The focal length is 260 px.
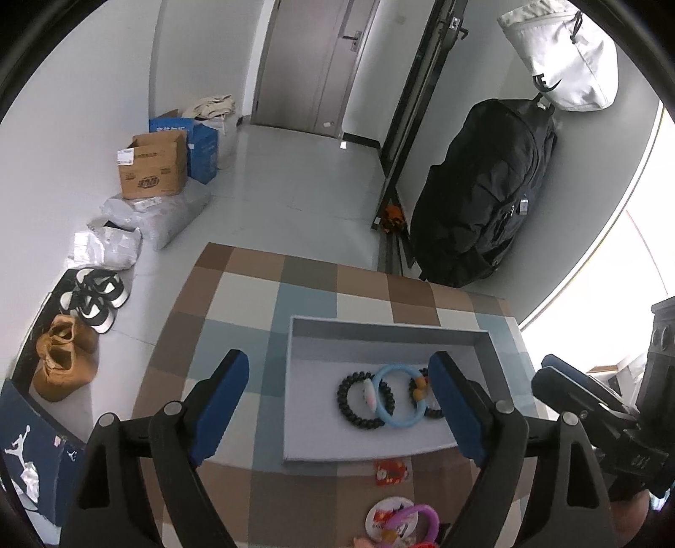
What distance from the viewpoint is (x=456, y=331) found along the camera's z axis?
0.205 m

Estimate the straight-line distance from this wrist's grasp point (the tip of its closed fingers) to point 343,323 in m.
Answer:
0.055

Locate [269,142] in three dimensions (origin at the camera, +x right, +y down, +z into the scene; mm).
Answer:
(-508, -1103, 1712)

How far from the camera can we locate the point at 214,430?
6.9cm

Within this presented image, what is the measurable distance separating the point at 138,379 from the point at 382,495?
65.4 cm

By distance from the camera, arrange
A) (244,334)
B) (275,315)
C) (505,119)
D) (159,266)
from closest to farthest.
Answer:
(244,334) < (275,315) < (505,119) < (159,266)

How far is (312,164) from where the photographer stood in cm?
155.5

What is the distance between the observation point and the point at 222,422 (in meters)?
0.075

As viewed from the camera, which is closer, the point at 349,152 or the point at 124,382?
the point at 124,382

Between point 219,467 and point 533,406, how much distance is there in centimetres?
34.0

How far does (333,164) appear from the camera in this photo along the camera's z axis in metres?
1.646

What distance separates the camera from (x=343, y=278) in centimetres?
30.5

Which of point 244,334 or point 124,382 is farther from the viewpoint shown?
point 124,382

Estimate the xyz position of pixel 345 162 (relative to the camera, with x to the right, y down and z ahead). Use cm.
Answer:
(6.2, -90.6, 172.3)

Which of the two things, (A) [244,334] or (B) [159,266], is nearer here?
(A) [244,334]

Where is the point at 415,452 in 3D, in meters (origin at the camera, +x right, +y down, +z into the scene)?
(0.047, 0.097, 0.126)

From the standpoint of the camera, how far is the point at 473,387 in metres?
0.079

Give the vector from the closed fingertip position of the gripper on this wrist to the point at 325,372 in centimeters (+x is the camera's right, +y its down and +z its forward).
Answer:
(-0.9, 3.8, 8.5)

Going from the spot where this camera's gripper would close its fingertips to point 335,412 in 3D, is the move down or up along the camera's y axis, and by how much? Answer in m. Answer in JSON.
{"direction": "down", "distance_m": 0.066}

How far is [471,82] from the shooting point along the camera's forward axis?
2.024 feet

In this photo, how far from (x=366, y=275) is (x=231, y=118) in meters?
1.316

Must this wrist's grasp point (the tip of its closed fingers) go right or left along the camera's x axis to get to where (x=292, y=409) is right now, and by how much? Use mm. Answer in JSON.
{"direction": "left", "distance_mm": 34}

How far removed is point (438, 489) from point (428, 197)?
57.8cm

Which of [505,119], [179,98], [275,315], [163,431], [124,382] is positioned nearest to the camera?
[163,431]

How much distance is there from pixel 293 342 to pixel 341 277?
127 millimetres

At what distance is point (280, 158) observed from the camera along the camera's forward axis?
152.1cm

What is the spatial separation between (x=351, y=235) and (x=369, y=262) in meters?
0.179
